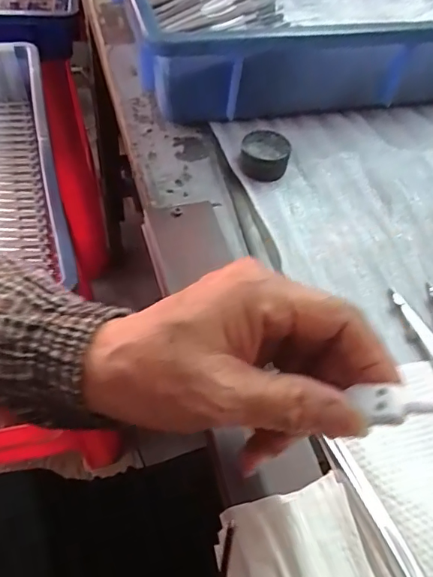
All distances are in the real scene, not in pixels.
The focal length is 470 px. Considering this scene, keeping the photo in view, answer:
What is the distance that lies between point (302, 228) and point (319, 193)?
4.2 cm

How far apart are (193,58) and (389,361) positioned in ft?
0.898

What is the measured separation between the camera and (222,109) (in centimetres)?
40.2

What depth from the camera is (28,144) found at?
0.629 m

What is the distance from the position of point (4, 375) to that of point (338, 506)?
0.537 ft

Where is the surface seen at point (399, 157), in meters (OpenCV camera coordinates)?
(0.154, -0.110, 0.412)

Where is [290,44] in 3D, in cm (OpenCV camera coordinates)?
(5.5, -18.5, 37.1)

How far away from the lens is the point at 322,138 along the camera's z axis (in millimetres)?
416

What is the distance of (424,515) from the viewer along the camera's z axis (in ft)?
0.727

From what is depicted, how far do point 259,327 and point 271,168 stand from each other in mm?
223

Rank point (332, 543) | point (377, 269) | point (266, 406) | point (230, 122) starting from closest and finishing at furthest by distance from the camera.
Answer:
point (266, 406)
point (332, 543)
point (377, 269)
point (230, 122)

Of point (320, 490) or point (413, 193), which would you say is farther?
point (413, 193)

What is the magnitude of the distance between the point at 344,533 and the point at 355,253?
0.608 feet

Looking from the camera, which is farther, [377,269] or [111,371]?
[377,269]

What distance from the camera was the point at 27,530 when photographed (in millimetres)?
394

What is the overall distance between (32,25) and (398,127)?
1.877 feet

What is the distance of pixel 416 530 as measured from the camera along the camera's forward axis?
0.217 meters

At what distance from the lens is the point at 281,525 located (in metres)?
0.211

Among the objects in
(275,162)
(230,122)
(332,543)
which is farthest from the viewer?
(230,122)

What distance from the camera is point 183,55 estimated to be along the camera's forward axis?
1.139ft

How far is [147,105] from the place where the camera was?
1.388 feet

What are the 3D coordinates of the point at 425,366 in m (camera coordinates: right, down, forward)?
(0.124, 0.047, 0.282)

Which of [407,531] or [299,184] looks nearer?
[407,531]
